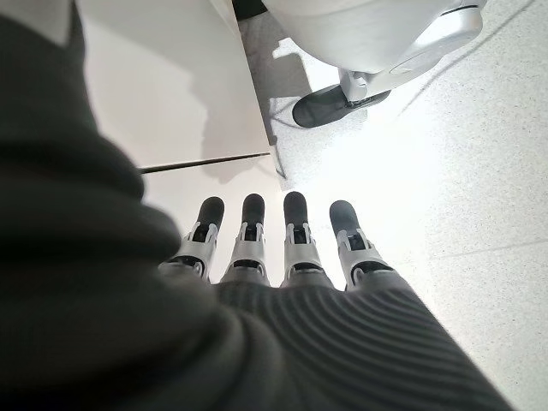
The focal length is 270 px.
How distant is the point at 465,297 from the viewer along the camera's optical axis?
53.0 centimetres

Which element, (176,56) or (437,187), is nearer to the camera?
(176,56)

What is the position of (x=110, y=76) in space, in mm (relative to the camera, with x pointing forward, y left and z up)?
(153, 81, 63)

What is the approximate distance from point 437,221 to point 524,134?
19.6 centimetres

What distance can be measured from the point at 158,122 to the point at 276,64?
461 millimetres

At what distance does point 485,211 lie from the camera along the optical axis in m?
0.50

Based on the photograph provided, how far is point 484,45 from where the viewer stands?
18.25 inches

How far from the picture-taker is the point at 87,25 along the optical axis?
0.485 ft

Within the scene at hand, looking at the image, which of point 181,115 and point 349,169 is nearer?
point 181,115

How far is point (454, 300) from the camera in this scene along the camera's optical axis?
21.09 inches

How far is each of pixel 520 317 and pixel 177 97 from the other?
69.9 cm

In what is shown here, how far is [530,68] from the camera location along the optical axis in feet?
1.48

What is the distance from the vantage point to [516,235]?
1.615ft

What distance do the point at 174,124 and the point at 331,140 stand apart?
1.368 feet

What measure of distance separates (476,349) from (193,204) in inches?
25.75

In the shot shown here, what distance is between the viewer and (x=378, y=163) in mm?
538

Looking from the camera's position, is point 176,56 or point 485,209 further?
point 485,209

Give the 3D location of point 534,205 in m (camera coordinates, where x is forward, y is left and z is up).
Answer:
(0.479, -0.483, -0.029)

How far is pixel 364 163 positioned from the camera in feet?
1.79

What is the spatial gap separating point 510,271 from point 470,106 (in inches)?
12.10

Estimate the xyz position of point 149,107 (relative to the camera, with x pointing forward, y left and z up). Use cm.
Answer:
(18.3, 7.2, 5.5)
